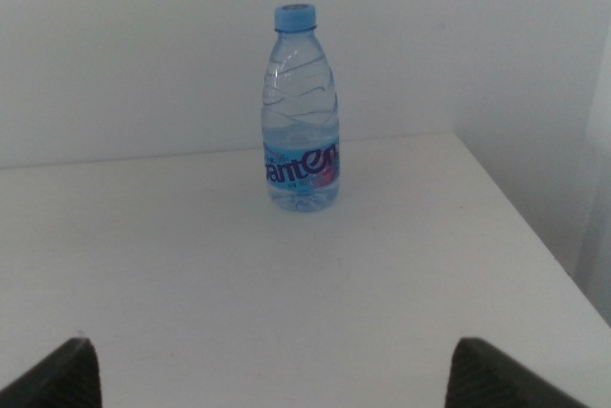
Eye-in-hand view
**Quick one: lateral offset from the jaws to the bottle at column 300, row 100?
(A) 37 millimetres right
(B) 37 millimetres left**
A

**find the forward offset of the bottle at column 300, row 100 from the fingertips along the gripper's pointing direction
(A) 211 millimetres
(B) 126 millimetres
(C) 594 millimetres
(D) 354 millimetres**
D

